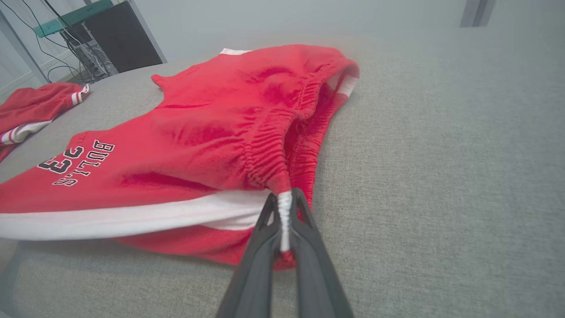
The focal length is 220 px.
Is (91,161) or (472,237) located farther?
(91,161)

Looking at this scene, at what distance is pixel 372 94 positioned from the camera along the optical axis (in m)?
0.22

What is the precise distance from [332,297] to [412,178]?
12.5 cm

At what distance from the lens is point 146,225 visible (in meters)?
0.13

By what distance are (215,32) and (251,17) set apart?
136mm

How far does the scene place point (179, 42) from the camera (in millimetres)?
753

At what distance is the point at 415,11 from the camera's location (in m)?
0.53

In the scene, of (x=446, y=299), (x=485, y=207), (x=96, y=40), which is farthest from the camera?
(x=96, y=40)

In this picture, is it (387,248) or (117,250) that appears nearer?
(387,248)

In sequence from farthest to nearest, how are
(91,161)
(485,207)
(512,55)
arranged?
(512,55) > (91,161) > (485,207)

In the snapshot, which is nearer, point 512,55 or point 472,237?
point 472,237

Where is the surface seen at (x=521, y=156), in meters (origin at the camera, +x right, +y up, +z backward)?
(0.165, 0.001, -0.143)

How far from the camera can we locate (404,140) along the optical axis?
0.17 m

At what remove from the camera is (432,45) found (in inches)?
11.14

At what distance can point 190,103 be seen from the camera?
259mm

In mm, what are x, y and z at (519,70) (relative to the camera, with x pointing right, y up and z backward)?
(244, 89, -210)

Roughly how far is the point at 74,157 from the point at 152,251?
135mm

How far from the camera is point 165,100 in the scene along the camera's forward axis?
0.28m

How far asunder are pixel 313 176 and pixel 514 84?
0.720ft

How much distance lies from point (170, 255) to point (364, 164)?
0.15m

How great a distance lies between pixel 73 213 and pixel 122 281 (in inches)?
2.29

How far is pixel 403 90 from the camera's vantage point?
21.6 centimetres

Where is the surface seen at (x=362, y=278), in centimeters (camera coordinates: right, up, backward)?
(4.4, -6.6, -11.8)
